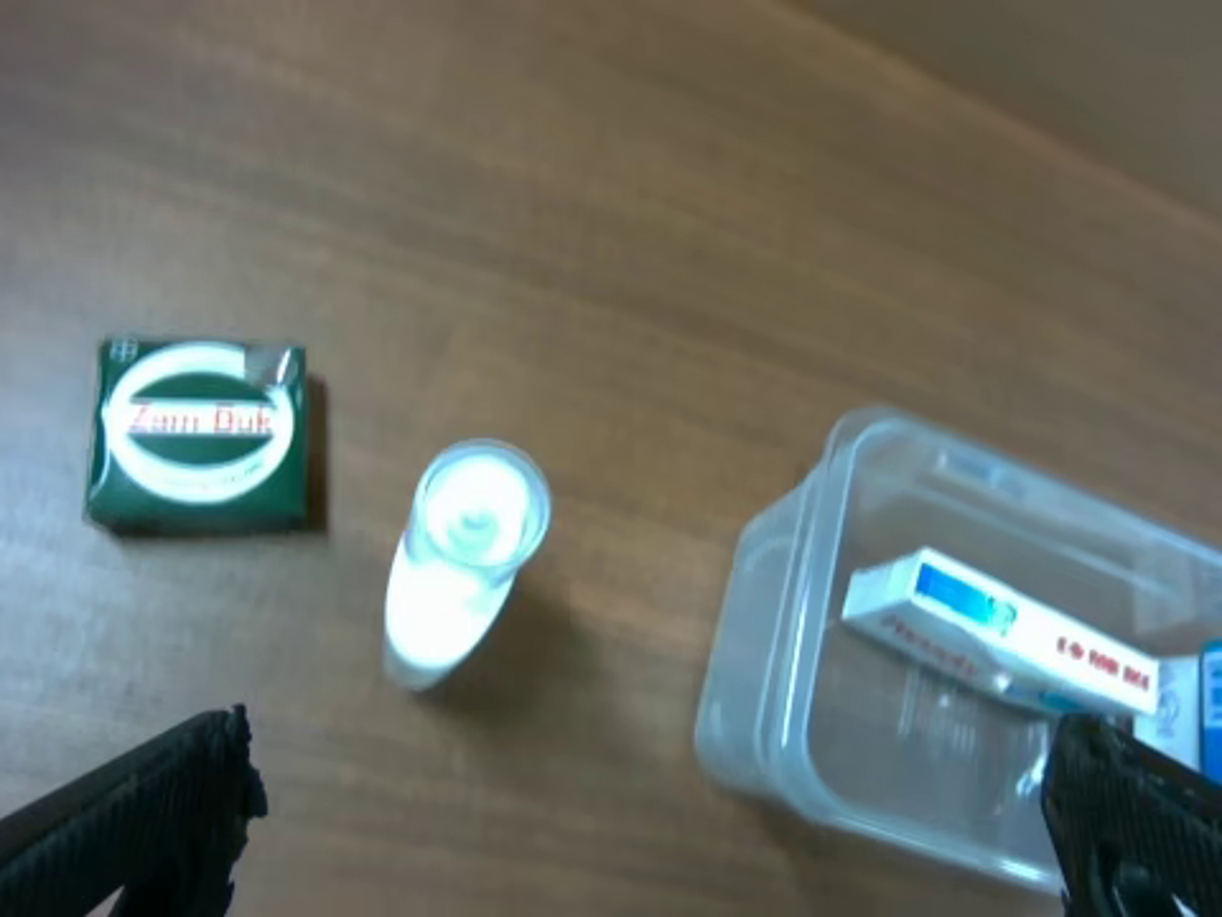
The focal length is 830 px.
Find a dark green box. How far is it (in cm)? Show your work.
Position in the image: (202, 398)
Endpoints: (197, 342), (197, 528)
Size in pixels = 528 - 342 = 186 px
Actual size ≈ 6.3 cm
Distance = focal length · actual size / size in pixels = 830 · 6.3 / 186 = 28.1 cm
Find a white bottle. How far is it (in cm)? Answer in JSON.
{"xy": [479, 520], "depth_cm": 17.8}
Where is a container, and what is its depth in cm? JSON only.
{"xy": [841, 734], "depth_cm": 33.5}
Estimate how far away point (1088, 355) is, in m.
0.456
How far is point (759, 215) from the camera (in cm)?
41.3
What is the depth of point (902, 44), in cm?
47.9
